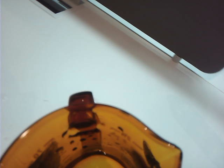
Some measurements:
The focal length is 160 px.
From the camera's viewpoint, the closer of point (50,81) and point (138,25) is point (50,81).
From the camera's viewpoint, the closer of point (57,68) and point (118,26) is point (57,68).
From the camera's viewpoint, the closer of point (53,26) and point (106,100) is point (106,100).
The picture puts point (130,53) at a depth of 41.6 cm.
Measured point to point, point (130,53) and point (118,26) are 11.4 cm apart.
